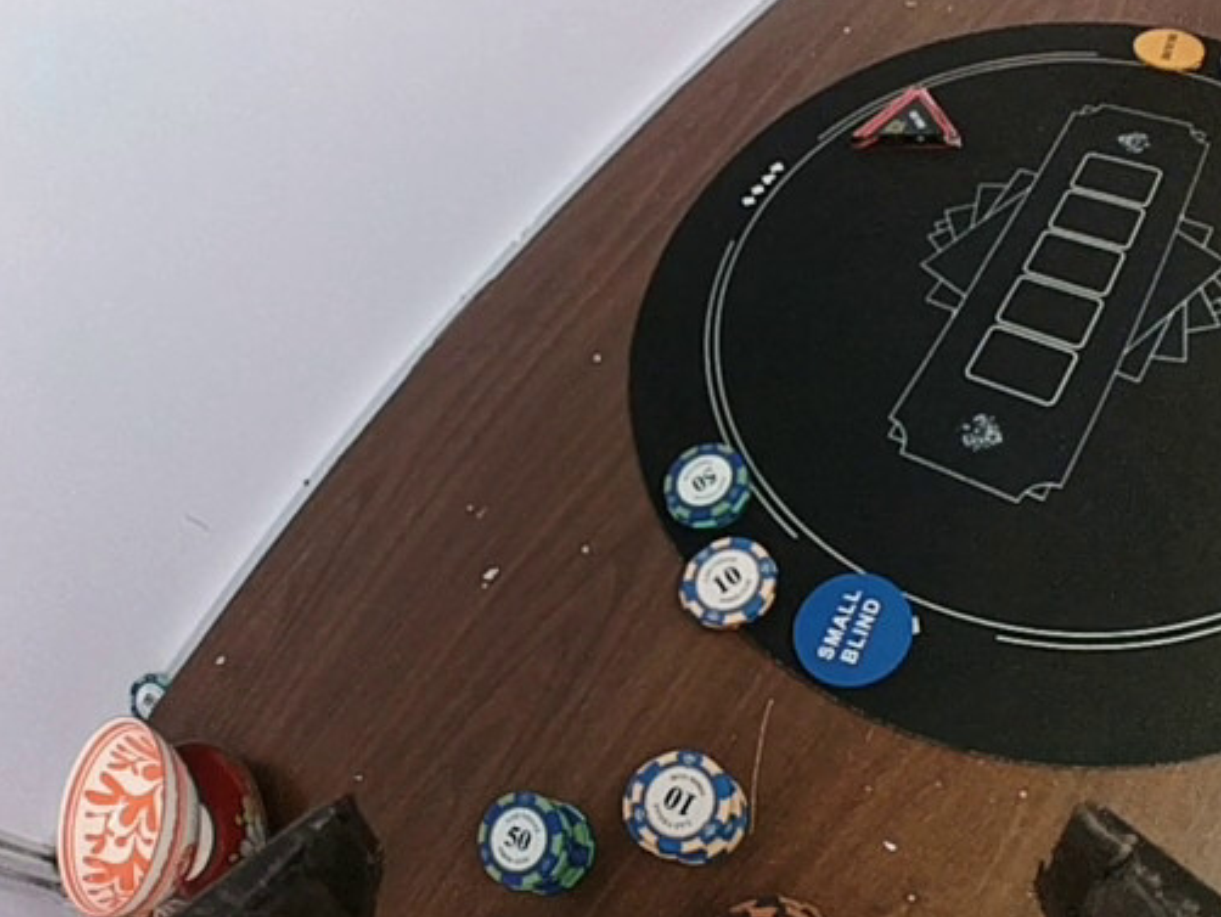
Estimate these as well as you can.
Q: How much jaw opening does the blue button located at (854, 628) require? A rough figure will do.
A: Maybe 48 millimeters.
Q: The teal poker chip located at (709, 477) width? A rough figure will do.
A: Somewhere near 39 millimeters.
Q: What's the depth to the teal poker chip located at (709, 477)? A rough figure will do.
A: It's about 376 millimeters away.
